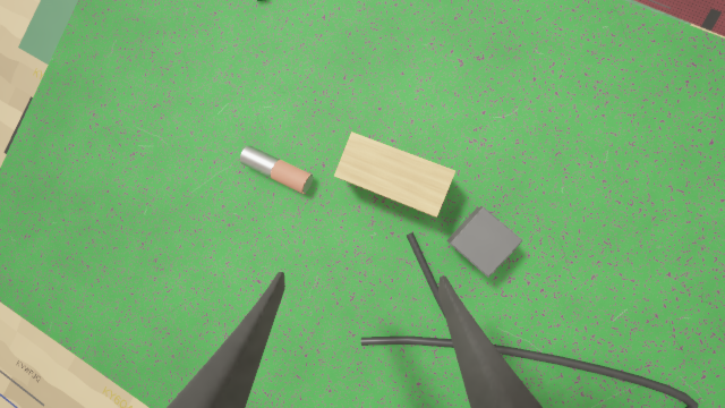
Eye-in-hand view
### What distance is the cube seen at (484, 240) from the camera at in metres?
0.205

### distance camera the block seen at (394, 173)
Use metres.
0.210

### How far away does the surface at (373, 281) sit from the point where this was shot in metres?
0.244

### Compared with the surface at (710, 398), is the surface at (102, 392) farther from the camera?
Yep

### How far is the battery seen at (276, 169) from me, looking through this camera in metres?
0.242

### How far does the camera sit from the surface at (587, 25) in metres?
0.227

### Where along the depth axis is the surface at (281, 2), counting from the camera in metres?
0.261

